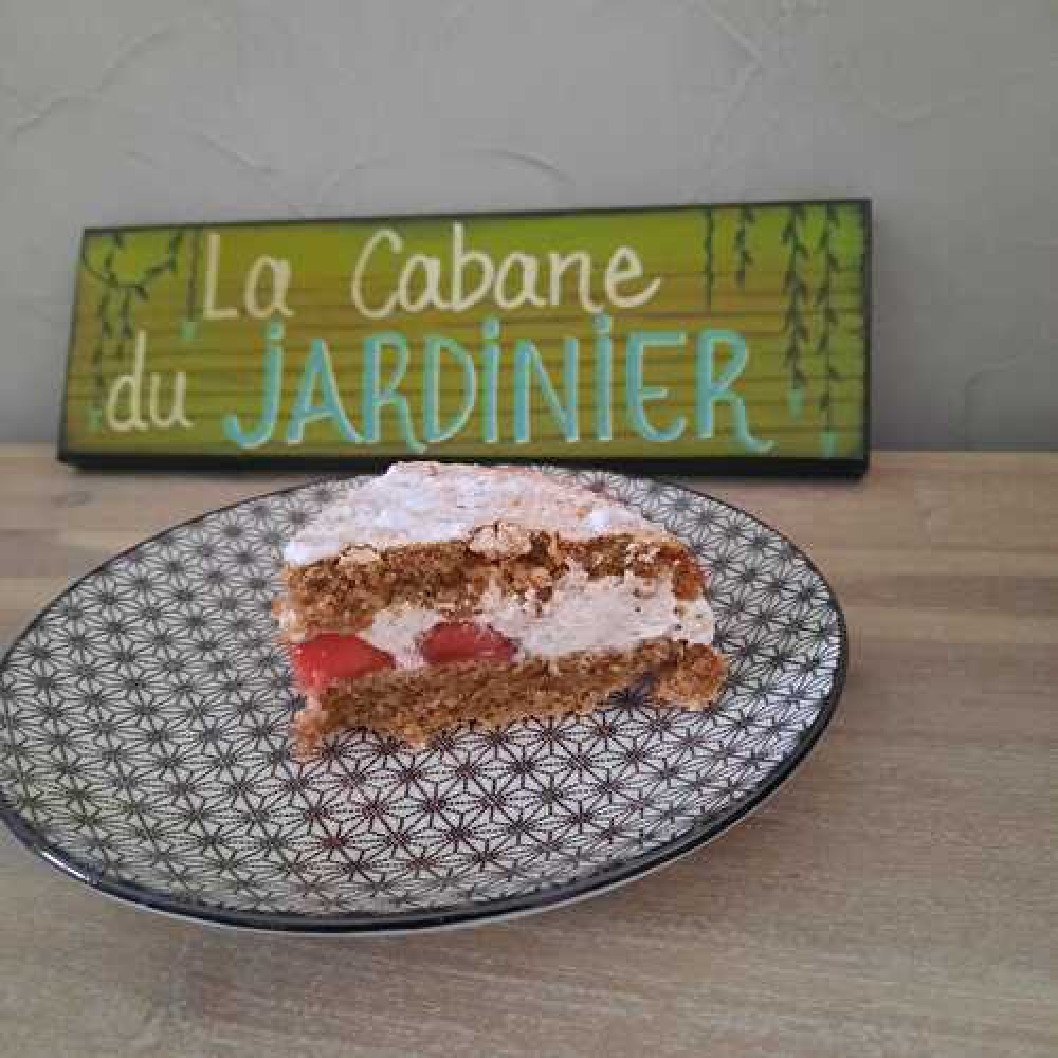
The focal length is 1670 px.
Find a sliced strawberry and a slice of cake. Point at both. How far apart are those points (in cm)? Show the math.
Sliced strawberry: at (335, 661), depth: about 41.2 cm
Slice of cake: at (487, 604), depth: about 40.9 cm
Gap across the image: about 4.0 cm
Depth gap = 41.2 - 40.9 = 0.3 cm
Distance = sqrt(gap across the image^2 + depth gap^2) = sqrt(4.0^2 + 0.3^2) = 4.0 cm
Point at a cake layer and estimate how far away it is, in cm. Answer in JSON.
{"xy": [511, 690], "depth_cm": 41.6}
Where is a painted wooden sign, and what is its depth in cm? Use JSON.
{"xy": [479, 341], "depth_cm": 51.9}
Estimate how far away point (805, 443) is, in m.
0.497
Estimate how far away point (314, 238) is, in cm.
52.6
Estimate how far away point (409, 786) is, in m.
0.390
